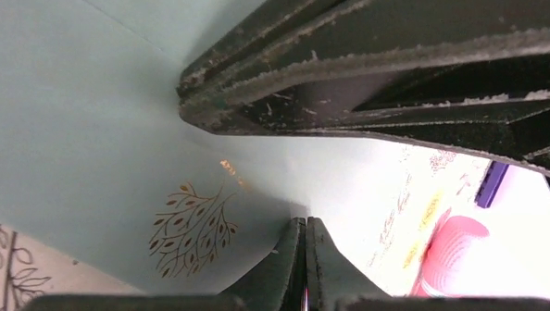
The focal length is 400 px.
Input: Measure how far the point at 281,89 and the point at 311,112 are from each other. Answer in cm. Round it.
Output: Somewhere around 1 cm.
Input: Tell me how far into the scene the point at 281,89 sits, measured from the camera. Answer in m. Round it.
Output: Approximately 0.07 m.
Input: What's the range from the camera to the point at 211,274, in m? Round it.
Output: 0.12 m from the camera.
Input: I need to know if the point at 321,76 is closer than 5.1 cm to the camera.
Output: No
